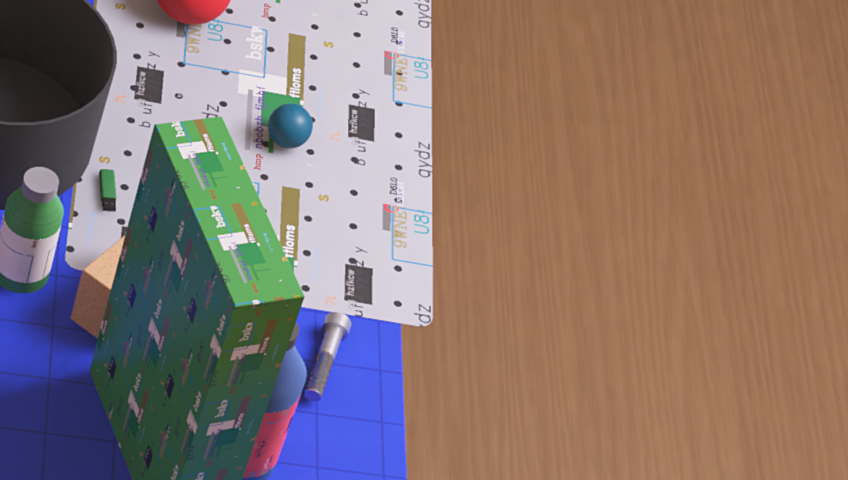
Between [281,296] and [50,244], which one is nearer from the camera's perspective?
[281,296]

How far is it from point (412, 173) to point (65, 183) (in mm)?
344

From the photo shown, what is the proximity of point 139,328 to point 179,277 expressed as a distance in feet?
0.380

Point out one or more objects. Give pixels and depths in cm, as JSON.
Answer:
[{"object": "box", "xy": [194, 311], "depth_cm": 217.8}, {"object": "plug", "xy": [107, 189], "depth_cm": 256.2}]

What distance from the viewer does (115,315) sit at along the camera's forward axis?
2.346 meters

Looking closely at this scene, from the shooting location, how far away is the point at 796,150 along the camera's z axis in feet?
13.587

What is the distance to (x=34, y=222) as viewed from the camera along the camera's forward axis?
240.2 centimetres

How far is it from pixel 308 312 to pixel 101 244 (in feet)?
0.643

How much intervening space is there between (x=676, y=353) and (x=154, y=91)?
131.9 cm

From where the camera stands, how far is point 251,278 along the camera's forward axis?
2.122 meters

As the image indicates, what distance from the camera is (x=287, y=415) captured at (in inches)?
91.68

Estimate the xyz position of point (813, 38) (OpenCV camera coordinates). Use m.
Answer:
(0.600, -0.310, 4.321)

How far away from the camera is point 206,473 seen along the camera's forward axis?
226.4cm

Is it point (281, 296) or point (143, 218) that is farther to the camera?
point (143, 218)

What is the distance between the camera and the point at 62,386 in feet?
7.904

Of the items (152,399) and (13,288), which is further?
(13,288)

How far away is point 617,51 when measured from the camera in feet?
13.735

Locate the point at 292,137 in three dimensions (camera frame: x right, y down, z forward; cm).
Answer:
(-12.4, -9.6, 263.8)
